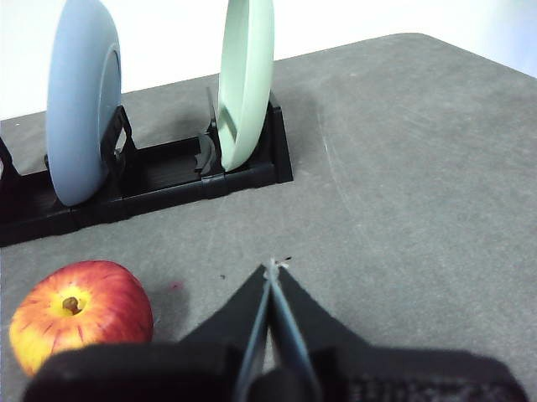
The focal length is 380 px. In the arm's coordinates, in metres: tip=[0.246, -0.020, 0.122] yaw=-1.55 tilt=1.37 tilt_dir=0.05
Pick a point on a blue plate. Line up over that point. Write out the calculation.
Blue plate: pixel (82, 100)
Going straight down, the gripper lands: below the picture
Error right in the picture ≈ -0.143 m
Error up in the picture ≈ 0.181 m
Picture right, in the arm's axes = (cos(yaw), sin(yaw)) = (cos(-1.55), sin(-1.55)) = (0.021, -1.000)
Picture up, in the arm's axes = (-sin(yaw), cos(yaw)) = (1.000, 0.021)
Move = error right × picture right + error up × picture up = -0.143 × (0.021, -1.000) + 0.181 × (1.000, 0.021) = (0.178, 0.147) m
Goal = tip + move = (0.246, -0.020) + (0.178, 0.147) = (0.424, 0.127) m
Distance to move = √(0.178² + 0.147²) = 0.231 m
Lined up before moving (within 0.02 m)? 0.231 ≥ 0.02, so no
